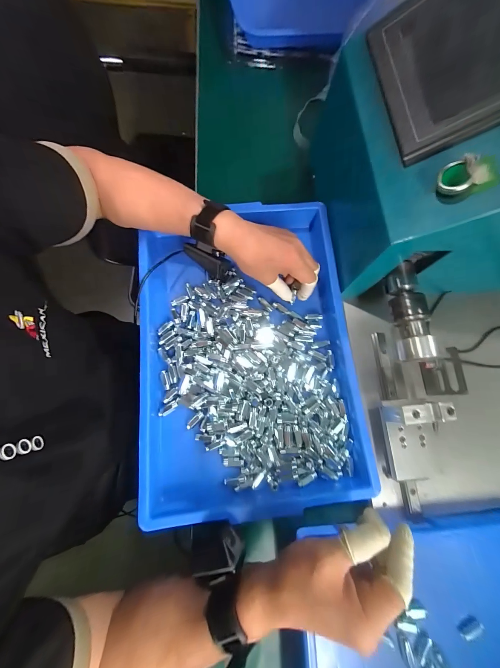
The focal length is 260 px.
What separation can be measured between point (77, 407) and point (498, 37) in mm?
560

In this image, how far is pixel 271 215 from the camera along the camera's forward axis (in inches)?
16.10

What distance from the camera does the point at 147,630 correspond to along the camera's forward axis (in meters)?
0.265

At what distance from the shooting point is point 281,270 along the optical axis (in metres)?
0.347

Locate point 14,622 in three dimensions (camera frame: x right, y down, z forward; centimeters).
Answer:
(-19.7, 24.1, 21.4)

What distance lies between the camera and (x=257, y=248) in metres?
0.337

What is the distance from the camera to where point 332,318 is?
0.398 m

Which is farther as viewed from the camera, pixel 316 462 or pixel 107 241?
pixel 107 241

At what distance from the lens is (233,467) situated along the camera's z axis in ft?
1.134

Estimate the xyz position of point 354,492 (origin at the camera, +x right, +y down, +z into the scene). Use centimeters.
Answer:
(12.8, 19.4, 31.4)

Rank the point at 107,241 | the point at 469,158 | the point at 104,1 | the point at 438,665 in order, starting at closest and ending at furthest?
the point at 469,158 < the point at 438,665 < the point at 107,241 < the point at 104,1

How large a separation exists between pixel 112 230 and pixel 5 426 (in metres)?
1.030

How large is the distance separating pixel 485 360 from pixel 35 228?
63.5 centimetres

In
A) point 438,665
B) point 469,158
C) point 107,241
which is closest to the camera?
point 469,158

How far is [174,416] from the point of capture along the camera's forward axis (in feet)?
1.166

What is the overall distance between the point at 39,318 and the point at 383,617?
0.387 meters

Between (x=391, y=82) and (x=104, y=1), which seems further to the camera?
(x=104, y=1)

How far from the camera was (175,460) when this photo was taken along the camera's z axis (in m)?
0.344

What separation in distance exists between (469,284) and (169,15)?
8.303ft

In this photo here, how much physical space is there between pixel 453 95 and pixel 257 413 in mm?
406

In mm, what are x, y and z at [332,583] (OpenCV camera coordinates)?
(69, 208, 214)

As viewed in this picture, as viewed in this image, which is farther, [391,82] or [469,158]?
[391,82]

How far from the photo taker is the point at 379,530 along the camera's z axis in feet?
0.751
